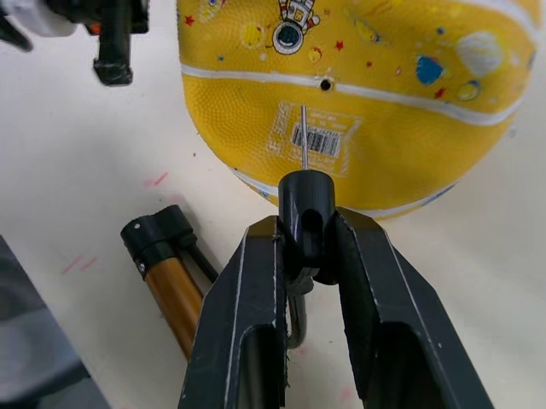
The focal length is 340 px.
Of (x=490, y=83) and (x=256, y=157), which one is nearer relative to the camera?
(x=490, y=83)

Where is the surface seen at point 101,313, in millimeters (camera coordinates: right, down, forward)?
(-129, 86, 251)

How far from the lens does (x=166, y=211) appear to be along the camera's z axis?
242mm

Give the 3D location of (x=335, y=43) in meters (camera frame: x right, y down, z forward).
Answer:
(0.031, -0.078, 0.166)

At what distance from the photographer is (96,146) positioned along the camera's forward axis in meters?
0.29

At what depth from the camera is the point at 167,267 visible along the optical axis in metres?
0.22

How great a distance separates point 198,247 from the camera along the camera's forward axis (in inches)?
9.52

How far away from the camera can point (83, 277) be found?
0.860 ft

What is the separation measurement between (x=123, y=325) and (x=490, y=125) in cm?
25.7

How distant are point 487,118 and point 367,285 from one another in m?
0.10

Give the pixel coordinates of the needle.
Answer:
[304,137]

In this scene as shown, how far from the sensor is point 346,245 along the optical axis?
0.261 ft

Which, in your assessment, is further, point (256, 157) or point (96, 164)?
point (96, 164)

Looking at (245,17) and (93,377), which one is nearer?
(245,17)

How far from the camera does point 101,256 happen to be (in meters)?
0.26

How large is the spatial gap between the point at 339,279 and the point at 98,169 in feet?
0.86

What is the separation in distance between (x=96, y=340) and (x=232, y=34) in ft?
0.76

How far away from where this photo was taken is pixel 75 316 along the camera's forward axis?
0.837 feet
